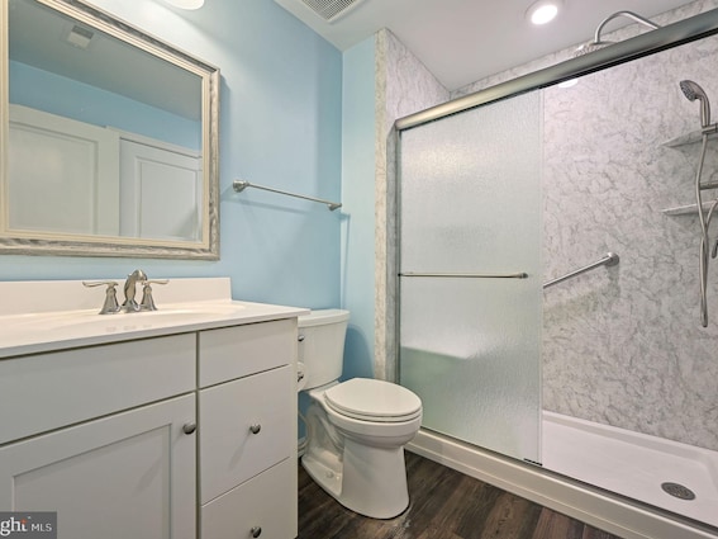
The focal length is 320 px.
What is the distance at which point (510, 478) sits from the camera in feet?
4.46

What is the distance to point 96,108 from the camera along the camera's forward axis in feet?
3.66

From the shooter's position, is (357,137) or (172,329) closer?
(172,329)

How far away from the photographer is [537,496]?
4.21 feet

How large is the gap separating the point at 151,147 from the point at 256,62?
2.22ft

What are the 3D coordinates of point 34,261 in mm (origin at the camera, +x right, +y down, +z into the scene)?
(-967, -23, 1000)

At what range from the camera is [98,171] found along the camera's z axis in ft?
3.64

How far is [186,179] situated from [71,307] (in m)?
0.59

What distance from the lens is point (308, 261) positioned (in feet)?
5.80

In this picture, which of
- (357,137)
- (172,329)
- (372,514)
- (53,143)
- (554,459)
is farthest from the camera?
(357,137)

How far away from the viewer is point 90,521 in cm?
69

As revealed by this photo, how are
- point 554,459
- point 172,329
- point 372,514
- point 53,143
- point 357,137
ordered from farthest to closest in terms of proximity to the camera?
point 357,137 → point 554,459 → point 372,514 → point 53,143 → point 172,329

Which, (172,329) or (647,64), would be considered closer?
(172,329)

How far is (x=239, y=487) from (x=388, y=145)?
1.66 metres

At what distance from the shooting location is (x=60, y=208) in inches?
41.1

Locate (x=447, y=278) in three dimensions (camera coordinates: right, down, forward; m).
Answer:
(0.47, 0.05, 1.62)

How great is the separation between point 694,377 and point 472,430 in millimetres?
1153

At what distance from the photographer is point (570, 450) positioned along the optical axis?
156cm

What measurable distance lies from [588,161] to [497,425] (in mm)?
1597

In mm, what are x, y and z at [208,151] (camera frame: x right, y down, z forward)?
(-623, -491, 1354)

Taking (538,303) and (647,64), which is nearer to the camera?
(538,303)

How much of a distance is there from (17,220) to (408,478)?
5.69 feet

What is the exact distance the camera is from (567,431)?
1.77 m
